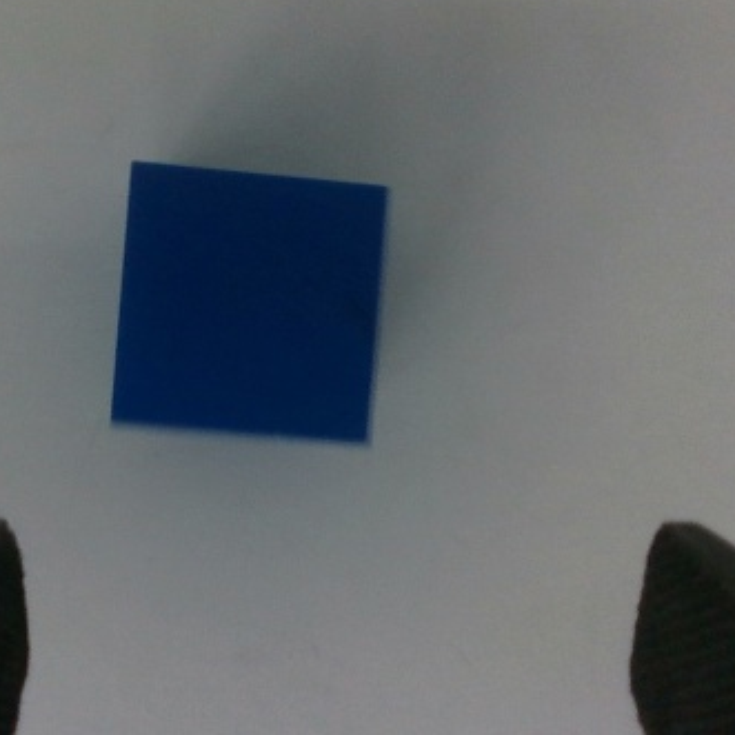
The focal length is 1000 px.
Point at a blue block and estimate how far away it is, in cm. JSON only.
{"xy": [252, 287], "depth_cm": 18.7}
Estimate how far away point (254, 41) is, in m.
0.236
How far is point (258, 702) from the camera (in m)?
0.246
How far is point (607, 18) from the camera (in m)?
0.240
